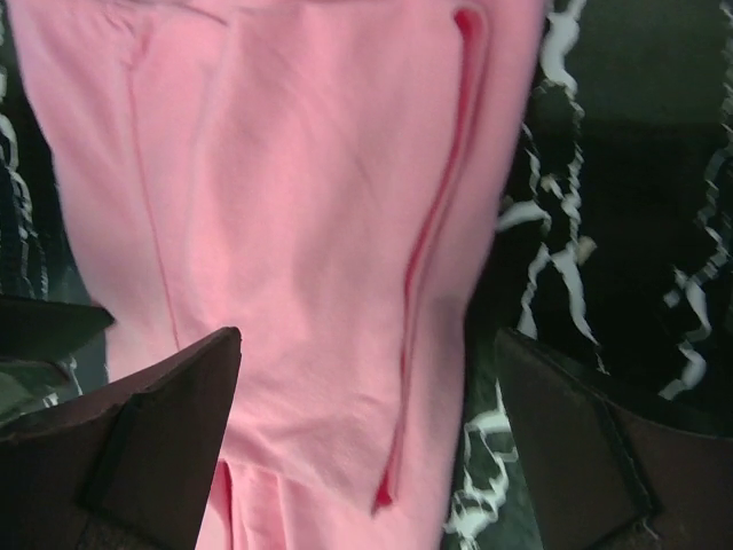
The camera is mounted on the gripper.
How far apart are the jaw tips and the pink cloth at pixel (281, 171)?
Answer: About 8 centimeters.
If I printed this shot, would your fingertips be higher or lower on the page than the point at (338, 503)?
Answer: Higher.
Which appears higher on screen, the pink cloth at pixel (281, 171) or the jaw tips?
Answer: The pink cloth at pixel (281, 171).
